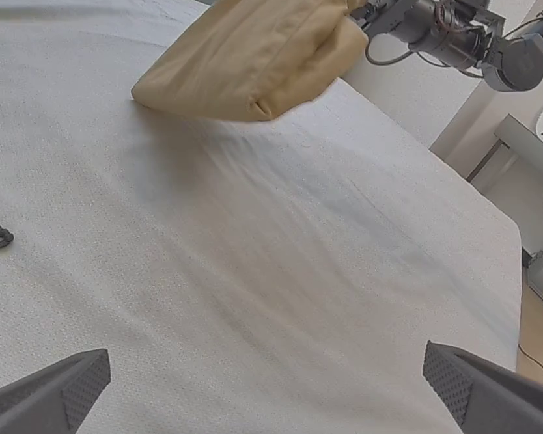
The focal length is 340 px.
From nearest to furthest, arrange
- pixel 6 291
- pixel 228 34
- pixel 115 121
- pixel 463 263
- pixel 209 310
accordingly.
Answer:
1. pixel 6 291
2. pixel 209 310
3. pixel 228 34
4. pixel 115 121
5. pixel 463 263

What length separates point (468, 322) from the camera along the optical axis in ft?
1.33

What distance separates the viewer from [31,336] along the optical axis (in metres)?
0.16

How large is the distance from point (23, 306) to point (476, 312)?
52.2 cm

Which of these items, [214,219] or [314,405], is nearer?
[314,405]

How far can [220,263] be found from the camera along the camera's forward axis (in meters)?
0.27

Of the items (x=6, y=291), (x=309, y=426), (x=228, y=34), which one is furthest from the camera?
(x=228, y=34)

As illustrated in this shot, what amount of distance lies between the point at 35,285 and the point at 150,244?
0.09m

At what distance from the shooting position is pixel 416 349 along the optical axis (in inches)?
12.36

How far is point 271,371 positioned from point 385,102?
6.832 ft

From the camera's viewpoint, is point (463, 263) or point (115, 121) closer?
point (115, 121)

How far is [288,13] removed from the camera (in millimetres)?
234

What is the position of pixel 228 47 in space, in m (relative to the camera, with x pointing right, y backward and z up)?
(-0.036, -0.261, 0.143)

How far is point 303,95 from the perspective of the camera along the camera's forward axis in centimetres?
24.4

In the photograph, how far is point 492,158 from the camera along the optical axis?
7.277 feet

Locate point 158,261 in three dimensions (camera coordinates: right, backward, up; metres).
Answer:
(-0.083, -0.242, -0.034)

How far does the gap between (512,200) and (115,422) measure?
2825 millimetres

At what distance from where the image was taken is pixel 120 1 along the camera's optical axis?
671 millimetres

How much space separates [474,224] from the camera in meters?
0.73

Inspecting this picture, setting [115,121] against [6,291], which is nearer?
[6,291]

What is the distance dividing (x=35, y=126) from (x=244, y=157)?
239 mm

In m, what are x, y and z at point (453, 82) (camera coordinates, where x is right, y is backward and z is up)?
(1.081, -1.743, 0.773)

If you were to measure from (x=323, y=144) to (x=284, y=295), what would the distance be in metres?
0.36
